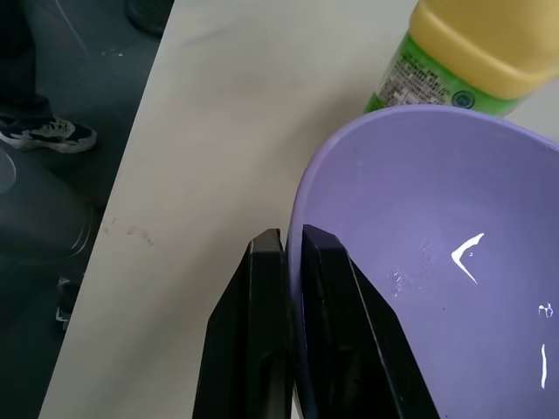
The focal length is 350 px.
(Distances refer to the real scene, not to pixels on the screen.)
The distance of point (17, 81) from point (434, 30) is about 40.1 inches.
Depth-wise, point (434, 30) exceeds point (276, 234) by 2.4 inches.
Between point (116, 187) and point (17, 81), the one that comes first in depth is point (116, 187).
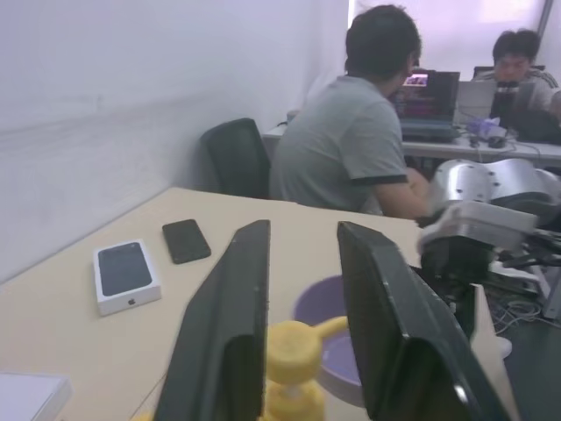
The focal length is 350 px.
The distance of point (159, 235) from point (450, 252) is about 22.3 inches.
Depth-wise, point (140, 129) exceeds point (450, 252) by 21.3 inches.
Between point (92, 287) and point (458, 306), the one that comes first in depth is point (458, 306).
